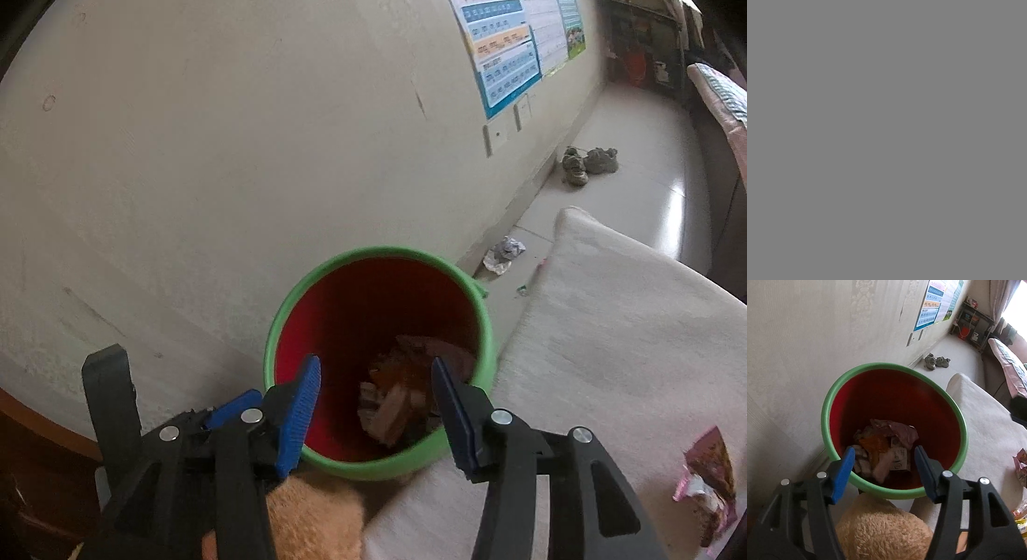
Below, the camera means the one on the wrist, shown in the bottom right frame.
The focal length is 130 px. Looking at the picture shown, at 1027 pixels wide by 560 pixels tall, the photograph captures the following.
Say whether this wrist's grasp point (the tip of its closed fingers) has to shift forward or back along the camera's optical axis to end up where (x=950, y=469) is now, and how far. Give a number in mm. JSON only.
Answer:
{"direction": "forward", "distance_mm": 30}

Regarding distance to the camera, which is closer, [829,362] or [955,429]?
[955,429]

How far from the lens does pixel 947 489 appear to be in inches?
2.51

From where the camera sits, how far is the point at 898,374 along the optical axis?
26.8 centimetres

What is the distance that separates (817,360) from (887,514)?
1.014 ft

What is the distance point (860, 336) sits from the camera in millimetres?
304

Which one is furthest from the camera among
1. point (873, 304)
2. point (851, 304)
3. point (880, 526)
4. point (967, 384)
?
point (967, 384)

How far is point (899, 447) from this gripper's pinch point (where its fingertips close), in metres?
0.255

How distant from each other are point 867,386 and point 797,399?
0.553 ft

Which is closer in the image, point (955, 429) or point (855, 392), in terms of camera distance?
point (955, 429)

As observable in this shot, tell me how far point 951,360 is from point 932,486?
1.541m

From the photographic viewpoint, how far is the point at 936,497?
0.207 feet

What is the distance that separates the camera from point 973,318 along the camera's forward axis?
59.41 inches

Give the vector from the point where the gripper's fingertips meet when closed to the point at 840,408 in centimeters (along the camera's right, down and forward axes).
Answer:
(-8.4, -5.2, 10.4)

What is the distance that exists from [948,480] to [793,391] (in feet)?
1.006

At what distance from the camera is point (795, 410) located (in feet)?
0.871

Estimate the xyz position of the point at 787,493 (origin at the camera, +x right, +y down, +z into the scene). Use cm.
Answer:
(-5.8, 4.4, 5.2)

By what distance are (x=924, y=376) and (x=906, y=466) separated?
0.235m

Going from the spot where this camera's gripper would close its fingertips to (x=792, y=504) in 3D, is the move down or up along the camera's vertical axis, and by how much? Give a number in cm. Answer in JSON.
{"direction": "down", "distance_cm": 1.8}

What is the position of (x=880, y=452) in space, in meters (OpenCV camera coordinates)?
(-0.019, 0.089, 0.359)

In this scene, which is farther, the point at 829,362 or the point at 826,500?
the point at 829,362

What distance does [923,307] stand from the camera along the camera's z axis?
0.470 meters

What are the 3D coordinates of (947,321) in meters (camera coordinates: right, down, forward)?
(0.747, -1.192, 1.158)

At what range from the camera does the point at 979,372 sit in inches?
51.07

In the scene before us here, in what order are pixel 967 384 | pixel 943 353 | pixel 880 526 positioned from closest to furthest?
1. pixel 880 526
2. pixel 967 384
3. pixel 943 353

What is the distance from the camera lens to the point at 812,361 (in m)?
0.232

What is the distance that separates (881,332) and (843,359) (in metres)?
0.173
